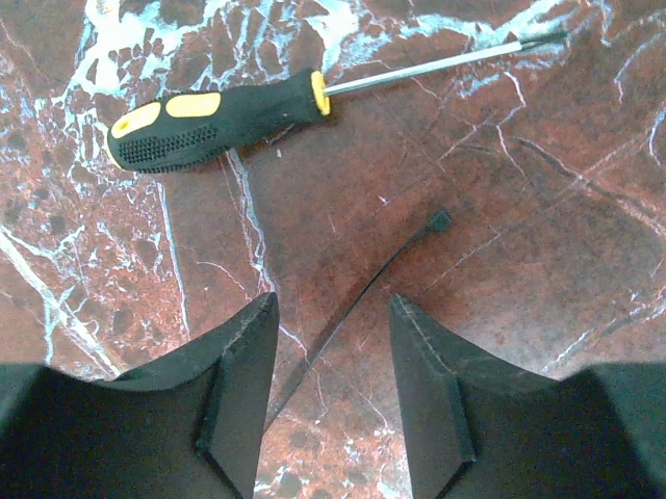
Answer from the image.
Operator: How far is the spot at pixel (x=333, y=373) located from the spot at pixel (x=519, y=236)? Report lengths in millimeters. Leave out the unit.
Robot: 87
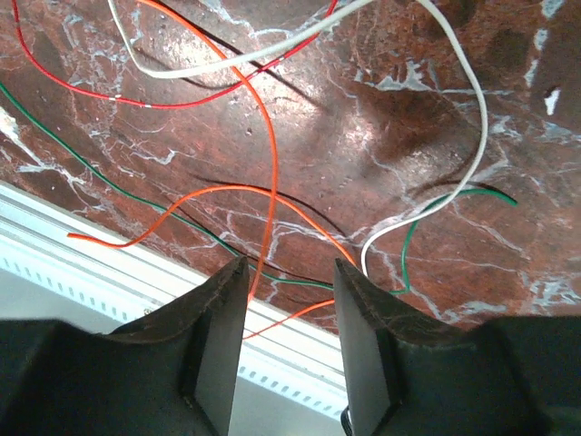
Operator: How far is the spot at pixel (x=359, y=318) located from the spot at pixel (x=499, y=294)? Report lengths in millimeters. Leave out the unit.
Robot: 140
